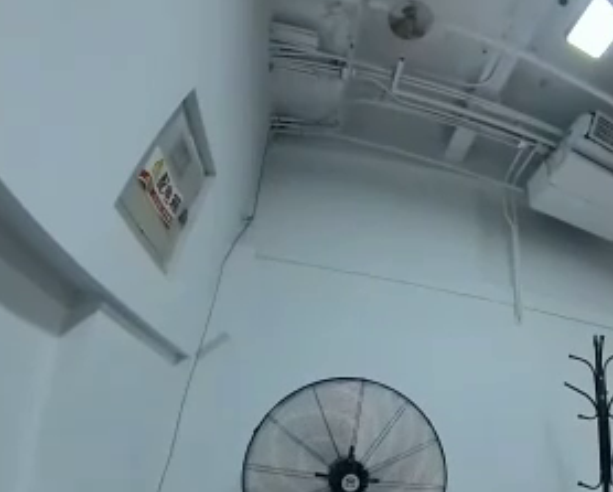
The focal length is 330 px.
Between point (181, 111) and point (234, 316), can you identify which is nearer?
point (181, 111)

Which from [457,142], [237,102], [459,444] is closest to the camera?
[459,444]

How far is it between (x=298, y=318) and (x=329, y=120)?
1334 millimetres

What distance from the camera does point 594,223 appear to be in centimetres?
188.6

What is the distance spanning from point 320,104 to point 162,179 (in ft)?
4.13

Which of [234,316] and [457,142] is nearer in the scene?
[234,316]

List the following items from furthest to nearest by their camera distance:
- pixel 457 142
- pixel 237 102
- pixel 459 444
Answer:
pixel 457 142, pixel 237 102, pixel 459 444

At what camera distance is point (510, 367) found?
1.58m

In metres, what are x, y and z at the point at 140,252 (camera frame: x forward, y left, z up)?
(1.183, 0.566, -0.005)

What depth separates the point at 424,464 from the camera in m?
1.04

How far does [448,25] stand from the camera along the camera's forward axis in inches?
59.68

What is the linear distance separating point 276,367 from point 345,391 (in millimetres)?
539

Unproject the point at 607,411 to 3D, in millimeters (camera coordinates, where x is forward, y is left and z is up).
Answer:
(917, -1276, -678)

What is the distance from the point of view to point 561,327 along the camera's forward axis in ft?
5.56

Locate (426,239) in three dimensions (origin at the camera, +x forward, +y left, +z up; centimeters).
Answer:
(206.3, -74.9, 6.3)

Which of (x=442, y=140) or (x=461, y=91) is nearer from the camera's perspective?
(x=461, y=91)

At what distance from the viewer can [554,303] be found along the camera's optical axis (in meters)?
1.79

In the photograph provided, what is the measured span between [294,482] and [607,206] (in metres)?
2.52

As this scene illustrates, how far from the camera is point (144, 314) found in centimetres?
123.0

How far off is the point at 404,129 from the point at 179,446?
91.06 inches

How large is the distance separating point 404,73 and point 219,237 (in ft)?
4.58

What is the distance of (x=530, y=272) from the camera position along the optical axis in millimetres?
1923

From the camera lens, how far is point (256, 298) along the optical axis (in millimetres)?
1867
